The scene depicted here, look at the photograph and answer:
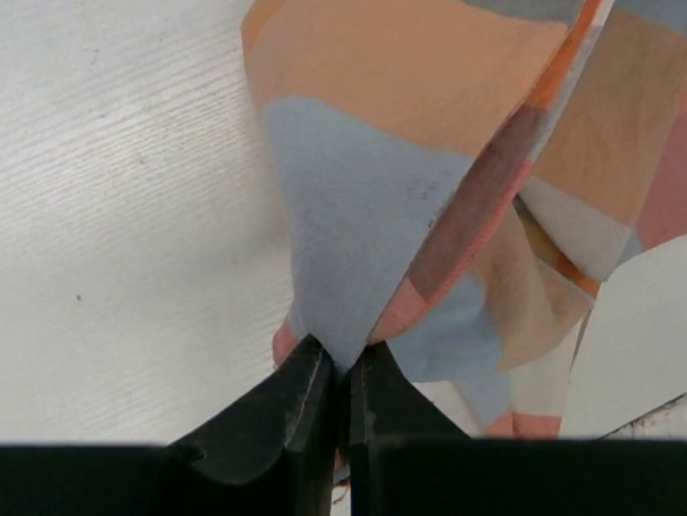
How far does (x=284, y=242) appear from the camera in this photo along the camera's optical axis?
311 millimetres

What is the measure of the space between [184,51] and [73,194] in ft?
0.276

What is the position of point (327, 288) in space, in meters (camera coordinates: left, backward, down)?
(0.003, -0.143, 0.007)

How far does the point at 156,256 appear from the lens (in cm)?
30.2

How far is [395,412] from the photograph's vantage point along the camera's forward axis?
8.9 cm

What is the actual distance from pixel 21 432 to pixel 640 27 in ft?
1.203

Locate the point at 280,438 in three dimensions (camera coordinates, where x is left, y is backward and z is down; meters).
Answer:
(0.008, -0.079, 0.023)

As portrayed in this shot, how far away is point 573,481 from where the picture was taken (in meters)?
0.032

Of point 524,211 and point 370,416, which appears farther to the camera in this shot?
point 524,211

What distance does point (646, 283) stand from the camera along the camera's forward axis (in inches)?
13.64

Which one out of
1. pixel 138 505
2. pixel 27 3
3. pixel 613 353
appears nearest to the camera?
pixel 138 505

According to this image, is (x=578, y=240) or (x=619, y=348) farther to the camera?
(x=619, y=348)

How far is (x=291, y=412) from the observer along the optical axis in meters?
0.090

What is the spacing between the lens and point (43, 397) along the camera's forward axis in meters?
0.302

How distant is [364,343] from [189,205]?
0.655ft

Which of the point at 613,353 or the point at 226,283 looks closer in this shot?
the point at 226,283

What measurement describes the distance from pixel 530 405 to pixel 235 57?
0.768 ft

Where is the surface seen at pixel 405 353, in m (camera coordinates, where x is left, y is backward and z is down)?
(-0.028, -0.274, 0.042)

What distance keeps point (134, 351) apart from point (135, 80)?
0.423 ft

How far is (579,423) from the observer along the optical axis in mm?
350

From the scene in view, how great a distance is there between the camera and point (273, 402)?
94 mm

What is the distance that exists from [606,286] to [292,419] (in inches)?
11.80

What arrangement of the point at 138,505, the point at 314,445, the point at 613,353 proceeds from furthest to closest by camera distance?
the point at 613,353
the point at 314,445
the point at 138,505
